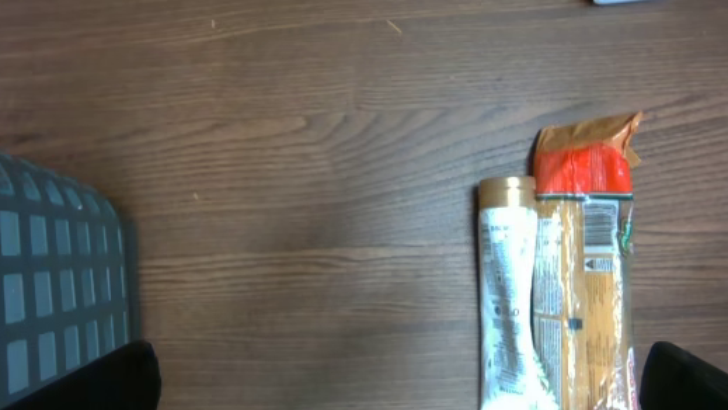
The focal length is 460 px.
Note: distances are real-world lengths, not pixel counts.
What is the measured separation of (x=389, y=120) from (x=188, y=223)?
20.8cm

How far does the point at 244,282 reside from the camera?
42.0 cm

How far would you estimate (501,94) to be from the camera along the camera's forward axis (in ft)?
1.37

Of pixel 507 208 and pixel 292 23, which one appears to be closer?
pixel 507 208

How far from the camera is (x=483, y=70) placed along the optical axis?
0.42m

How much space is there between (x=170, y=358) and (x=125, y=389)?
1.222 feet

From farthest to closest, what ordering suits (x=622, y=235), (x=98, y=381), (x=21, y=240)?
1. (x=622, y=235)
2. (x=21, y=240)
3. (x=98, y=381)

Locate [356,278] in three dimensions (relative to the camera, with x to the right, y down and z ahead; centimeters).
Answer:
(-0.6, 6.6, 41.2)

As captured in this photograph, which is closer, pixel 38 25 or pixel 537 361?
pixel 537 361

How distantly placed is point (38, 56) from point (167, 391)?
341 millimetres

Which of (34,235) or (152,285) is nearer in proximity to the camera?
(34,235)

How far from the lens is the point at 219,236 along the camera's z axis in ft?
1.40

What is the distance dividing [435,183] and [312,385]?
0.695ft

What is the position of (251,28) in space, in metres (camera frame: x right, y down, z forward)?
(-0.106, -0.168, 0.443)

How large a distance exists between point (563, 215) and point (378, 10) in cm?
25.5

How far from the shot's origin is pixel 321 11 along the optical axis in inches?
17.28

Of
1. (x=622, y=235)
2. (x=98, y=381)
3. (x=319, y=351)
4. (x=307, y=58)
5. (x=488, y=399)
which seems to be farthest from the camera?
(x=307, y=58)

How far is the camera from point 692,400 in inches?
2.68

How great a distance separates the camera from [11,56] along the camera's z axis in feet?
1.51

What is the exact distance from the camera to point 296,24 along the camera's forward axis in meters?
0.44

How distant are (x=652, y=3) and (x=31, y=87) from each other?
60.0 centimetres

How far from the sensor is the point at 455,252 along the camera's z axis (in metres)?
0.41

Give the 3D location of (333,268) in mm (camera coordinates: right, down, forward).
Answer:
(-27, 58, 414)
